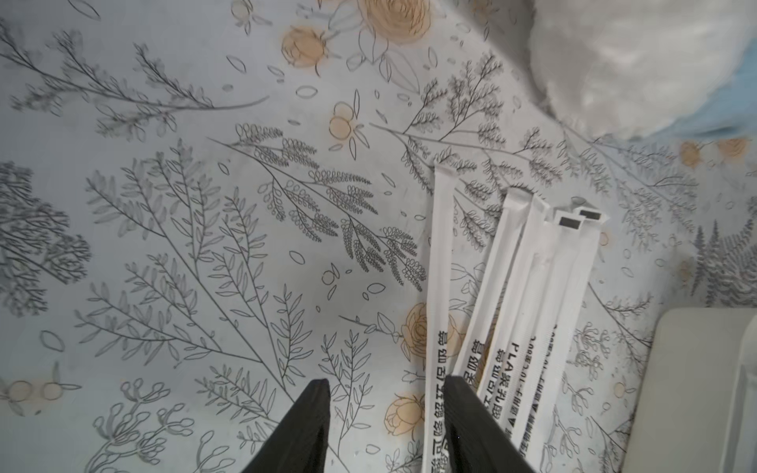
Input: Tell me the sideways offset of the outermost straw at <437, 287> relative to the end effector. Answer in centimeters. A rough figure will do.
Output: right 3
Input: how far is the outermost straw at <437, 287> in front of gripper along the direction its pointing
Answer in centimeters. A rough figure will do.
Output: 5
